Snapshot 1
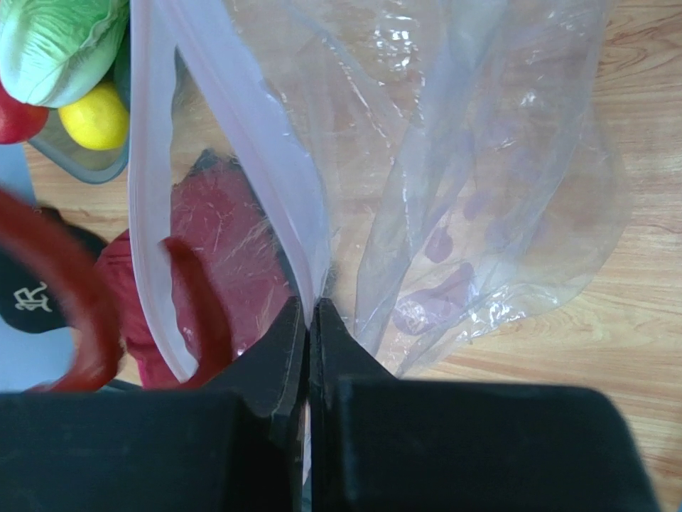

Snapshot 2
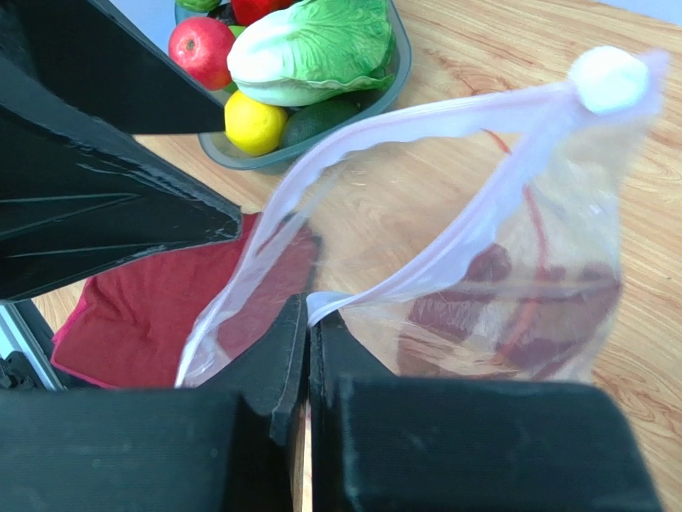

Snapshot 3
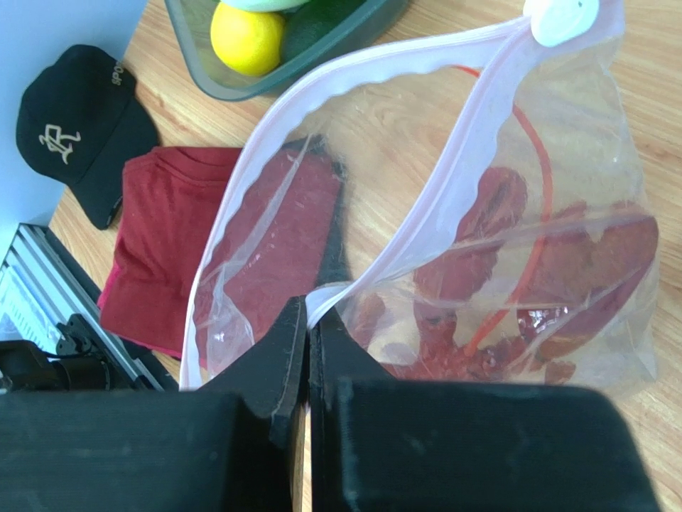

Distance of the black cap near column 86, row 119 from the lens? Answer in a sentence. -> The depth is 21.5 inches.
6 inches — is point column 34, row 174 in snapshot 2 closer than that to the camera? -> Yep
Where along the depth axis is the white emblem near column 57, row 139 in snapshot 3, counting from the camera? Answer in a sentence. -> The camera is 21.2 inches from the white emblem near column 57, row 139 in snapshot 3.
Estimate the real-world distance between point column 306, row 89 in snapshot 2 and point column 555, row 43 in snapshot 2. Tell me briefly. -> 10.8 inches
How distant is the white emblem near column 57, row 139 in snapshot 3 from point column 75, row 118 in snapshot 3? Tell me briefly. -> Roughly 1.4 inches in a straight line.
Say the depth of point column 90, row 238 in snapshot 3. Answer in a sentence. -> I'd say 24.2 inches.
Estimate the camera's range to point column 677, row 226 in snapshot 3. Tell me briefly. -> Depth: 13.0 inches.
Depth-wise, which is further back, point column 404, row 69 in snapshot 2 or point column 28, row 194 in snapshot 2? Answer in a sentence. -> I think point column 404, row 69 in snapshot 2.
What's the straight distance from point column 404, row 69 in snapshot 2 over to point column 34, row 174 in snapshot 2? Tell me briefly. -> Approximately 16.4 inches.
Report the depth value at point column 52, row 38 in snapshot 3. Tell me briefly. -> 22.4 inches.
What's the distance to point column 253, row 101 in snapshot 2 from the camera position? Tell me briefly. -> Estimated at 19.9 inches.
